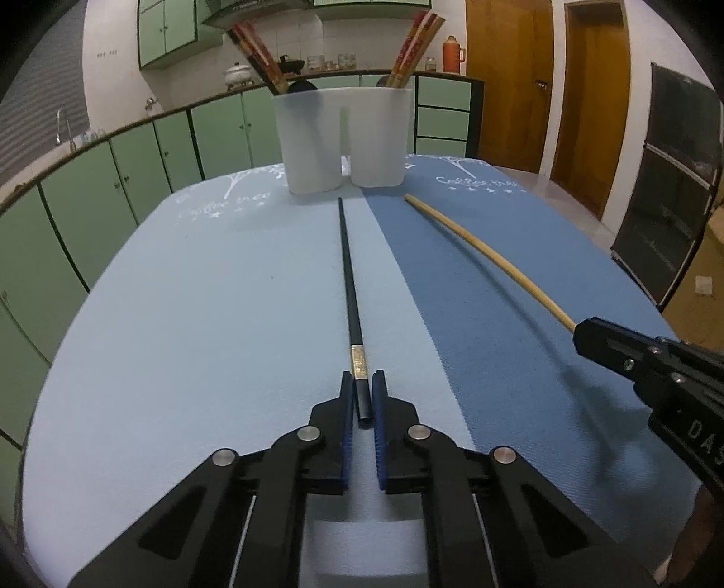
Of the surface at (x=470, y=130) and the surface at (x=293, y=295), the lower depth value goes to the surface at (x=293, y=295).
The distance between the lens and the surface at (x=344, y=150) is 0.9 feet.
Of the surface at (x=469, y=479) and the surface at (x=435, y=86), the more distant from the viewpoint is the surface at (x=435, y=86).
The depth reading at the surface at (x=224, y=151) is 5.5 feet.
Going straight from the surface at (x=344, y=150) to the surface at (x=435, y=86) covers 5.6 feet.
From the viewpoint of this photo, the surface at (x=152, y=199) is 4.1 feet away.
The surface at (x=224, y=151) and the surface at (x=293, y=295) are 7.1 feet apart.
